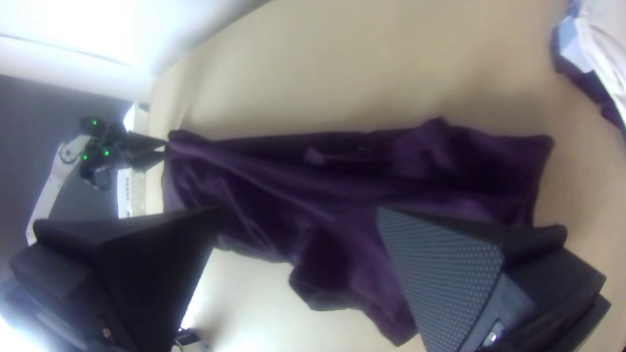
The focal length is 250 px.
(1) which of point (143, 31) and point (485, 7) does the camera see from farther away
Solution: point (143, 31)
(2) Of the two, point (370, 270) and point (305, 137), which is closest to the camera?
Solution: point (370, 270)
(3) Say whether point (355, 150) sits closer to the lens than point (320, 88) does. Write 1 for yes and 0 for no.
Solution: 1
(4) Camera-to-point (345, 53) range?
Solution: approximately 26.7 centimetres
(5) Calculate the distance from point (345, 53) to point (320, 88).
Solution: approximately 5.2 centimetres
